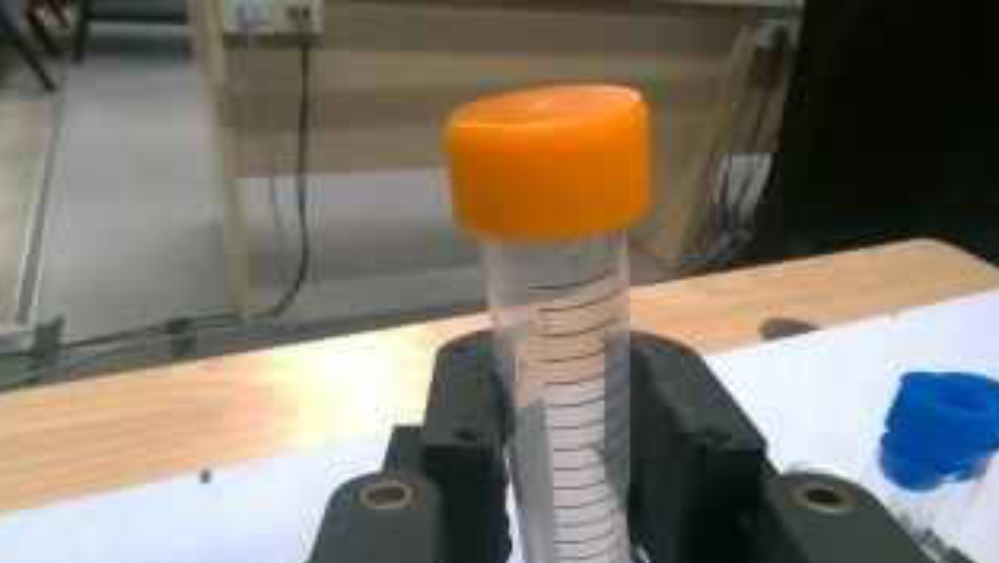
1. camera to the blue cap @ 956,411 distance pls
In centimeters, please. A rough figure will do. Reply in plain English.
The blue cap @ 956,411 is at a depth of 13 centimeters.
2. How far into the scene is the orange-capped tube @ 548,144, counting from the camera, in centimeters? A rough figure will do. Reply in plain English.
Measured from the camera, the orange-capped tube @ 548,144 is 7 centimeters away.
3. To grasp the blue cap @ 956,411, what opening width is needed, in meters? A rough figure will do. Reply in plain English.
The blue cap @ 956,411 is approximately 0.02 meters in width.
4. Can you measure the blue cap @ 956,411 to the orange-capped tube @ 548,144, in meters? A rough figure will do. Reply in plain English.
distance from the blue cap @ 956,411 to the orange-capped tube @ 548,144 is roughly 0.10 meters
